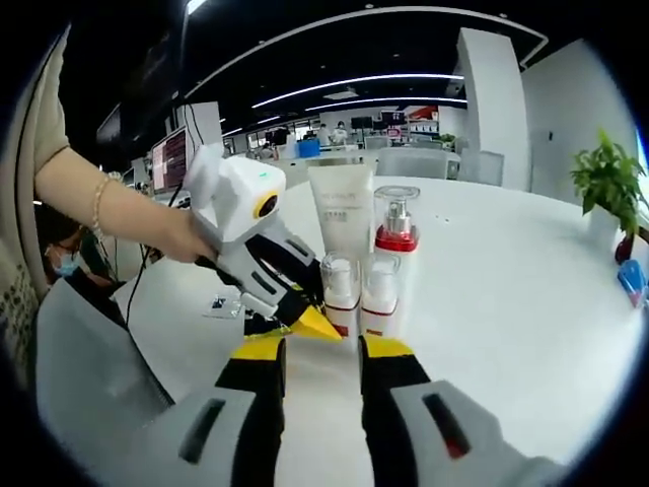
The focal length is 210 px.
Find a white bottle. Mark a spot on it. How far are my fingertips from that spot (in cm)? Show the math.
Where the fingertips would meet: at (340, 330), depth ≈ 12.8 cm
White bottle: at (379, 296), depth ≈ 15.5 cm
Ahead = object depth - fingertip depth = 15.5 - 12.8 = 2.7 cm
Right of the fingertips ≈ 3.2 cm
Down from the fingertips ≈ -1.4 cm
Straight-line distance = sqrt(ahead^2 + right^2 + down^2) = sqrt(2.7^2 + 3.2^2 + (-1.4)^2) = 4.4 cm
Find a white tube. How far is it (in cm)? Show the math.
Location: (343, 192)
Edges: (318, 215), (372, 211)
Span in the image = sqrt((372 - 318)^2 + (215 - 211)^2) = 54 px
Physical span ≈ 5.0 cm
Depth = focal length * physical span / span in the image = 210 * 5.0 / 54 = 19.4 cm
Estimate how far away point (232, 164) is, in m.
0.143
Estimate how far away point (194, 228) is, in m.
0.169
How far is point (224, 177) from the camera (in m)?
0.138
